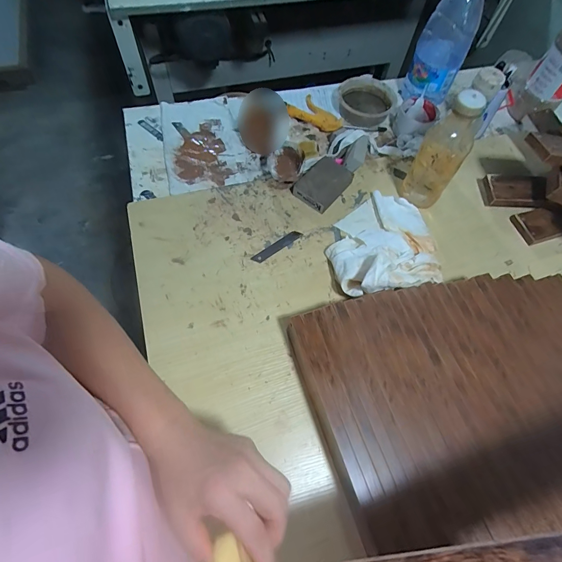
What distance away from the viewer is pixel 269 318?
53.2cm

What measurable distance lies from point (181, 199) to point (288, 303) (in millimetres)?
274

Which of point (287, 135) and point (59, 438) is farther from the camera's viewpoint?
point (287, 135)

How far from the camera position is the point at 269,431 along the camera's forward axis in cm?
46.1

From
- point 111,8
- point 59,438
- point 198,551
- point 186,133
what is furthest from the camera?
point 111,8

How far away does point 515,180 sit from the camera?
650mm

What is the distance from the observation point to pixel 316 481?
0.438m

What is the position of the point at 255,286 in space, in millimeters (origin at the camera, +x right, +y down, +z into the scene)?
(-41, 9, 554)

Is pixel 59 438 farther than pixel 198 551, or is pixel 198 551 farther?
pixel 198 551

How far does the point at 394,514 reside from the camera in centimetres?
36.3

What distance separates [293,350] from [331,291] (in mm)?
120

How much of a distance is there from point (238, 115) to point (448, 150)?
1.359 feet

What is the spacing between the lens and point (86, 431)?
227 mm

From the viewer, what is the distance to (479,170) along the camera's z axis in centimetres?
70.1

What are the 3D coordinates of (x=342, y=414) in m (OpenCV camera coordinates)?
(0.074, 0.160, 0.415)

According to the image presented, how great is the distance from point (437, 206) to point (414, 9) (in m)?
1.405

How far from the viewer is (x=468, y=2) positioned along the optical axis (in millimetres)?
627

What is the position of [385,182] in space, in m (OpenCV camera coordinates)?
(0.202, -0.190, 0.668)

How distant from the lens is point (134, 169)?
658 millimetres

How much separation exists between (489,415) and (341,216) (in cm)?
37.4

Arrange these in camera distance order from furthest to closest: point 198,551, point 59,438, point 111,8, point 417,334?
point 111,8 → point 417,334 → point 198,551 → point 59,438

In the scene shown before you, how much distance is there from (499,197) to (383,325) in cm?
37.6

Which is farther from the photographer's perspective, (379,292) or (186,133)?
(186,133)
